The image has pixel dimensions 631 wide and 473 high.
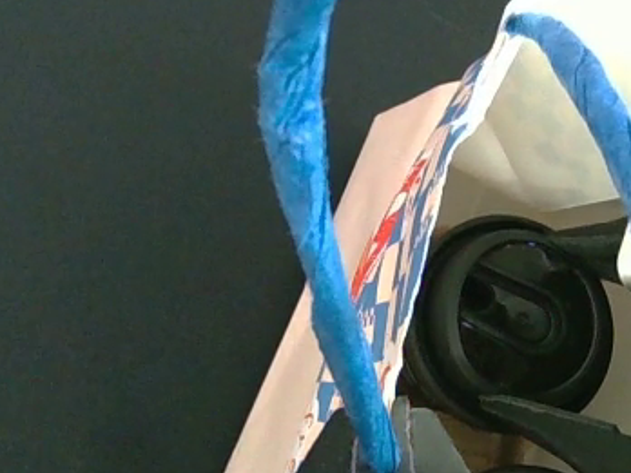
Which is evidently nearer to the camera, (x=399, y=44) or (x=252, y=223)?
(x=252, y=223)

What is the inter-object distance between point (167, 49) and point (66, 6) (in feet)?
0.193

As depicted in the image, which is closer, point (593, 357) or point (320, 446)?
point (320, 446)

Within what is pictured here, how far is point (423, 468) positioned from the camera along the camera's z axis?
73mm

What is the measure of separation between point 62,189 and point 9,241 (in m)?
0.035

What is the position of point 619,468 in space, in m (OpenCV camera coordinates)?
(0.095, 0.072, 0.217)

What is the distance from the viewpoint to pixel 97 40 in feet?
1.281

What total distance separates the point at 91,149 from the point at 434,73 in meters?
0.199

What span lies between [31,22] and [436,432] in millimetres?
374

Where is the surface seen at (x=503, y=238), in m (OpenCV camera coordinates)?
(0.076, 0.001, 0.282)

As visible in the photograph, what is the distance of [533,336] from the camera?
0.282 metres

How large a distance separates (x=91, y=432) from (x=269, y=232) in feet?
0.417

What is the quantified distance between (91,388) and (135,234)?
77mm

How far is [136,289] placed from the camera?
1.188 ft

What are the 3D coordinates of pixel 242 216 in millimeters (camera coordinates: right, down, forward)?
(-38, -11, 379)

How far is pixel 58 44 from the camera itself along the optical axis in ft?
1.269

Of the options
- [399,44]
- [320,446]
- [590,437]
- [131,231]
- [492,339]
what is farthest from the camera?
[399,44]

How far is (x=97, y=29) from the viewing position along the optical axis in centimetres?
39.2

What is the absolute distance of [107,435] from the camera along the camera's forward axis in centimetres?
34.4

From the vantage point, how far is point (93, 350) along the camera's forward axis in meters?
0.352

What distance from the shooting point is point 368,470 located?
0.074 meters

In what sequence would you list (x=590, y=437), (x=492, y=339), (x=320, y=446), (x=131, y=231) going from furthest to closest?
(x=131, y=231)
(x=492, y=339)
(x=590, y=437)
(x=320, y=446)
